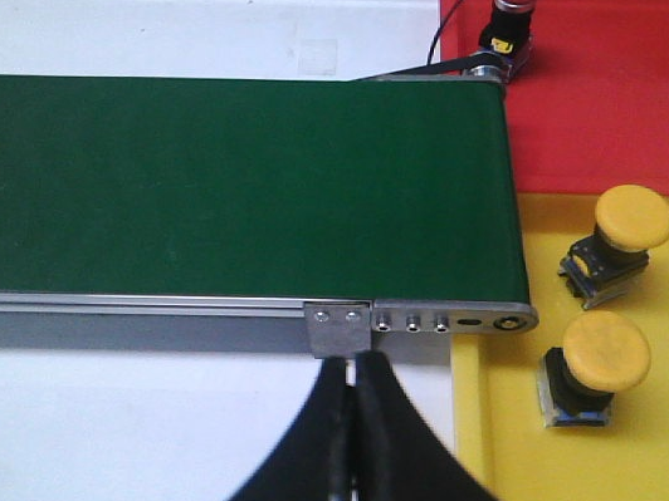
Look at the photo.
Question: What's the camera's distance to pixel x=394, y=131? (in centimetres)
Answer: The depth is 35.4 cm.

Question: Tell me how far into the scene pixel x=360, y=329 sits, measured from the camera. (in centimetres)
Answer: It's 32.1 cm away.

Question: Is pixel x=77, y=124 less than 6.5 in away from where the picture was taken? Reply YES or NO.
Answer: NO.

